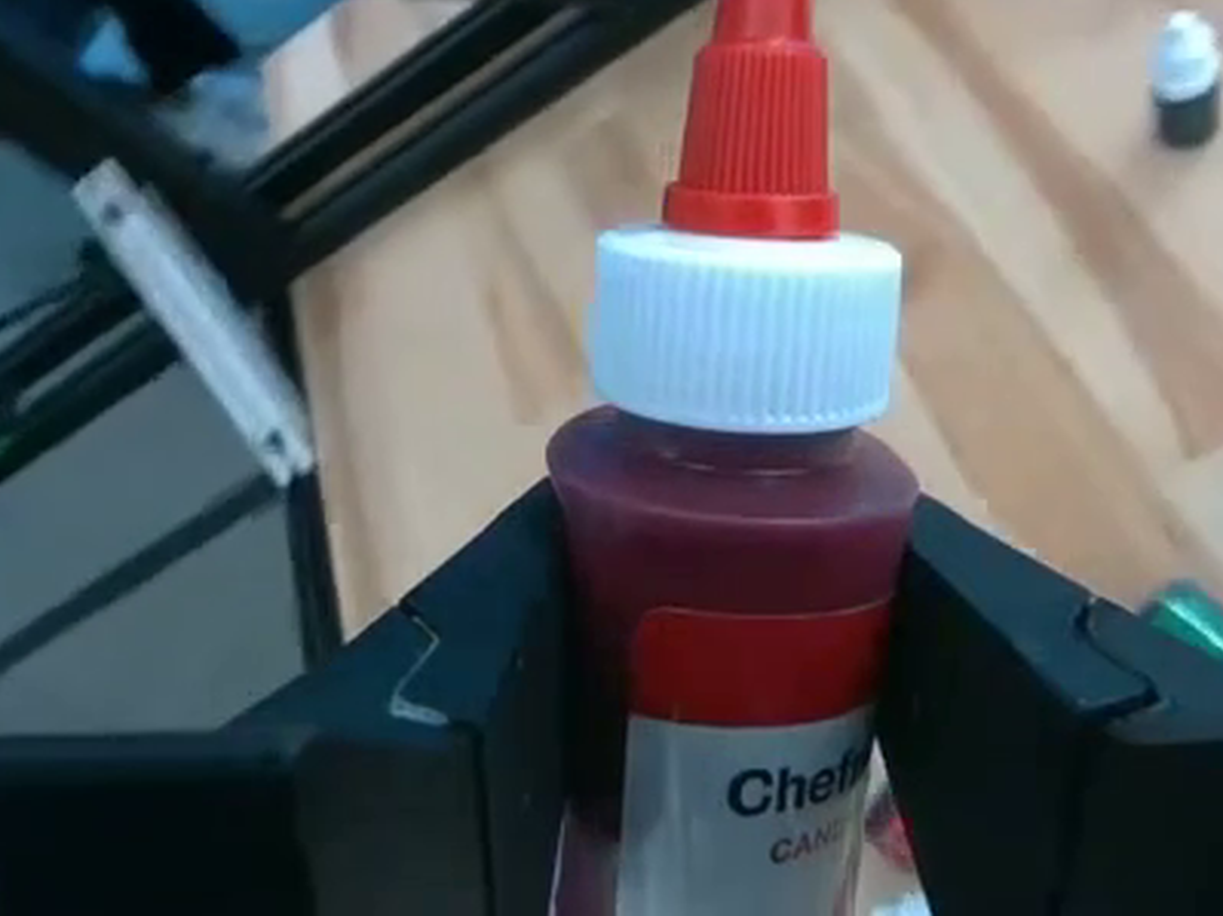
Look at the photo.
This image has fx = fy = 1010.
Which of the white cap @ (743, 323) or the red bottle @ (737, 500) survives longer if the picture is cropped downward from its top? the red bottle
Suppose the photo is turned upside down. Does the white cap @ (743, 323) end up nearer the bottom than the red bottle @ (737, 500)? yes
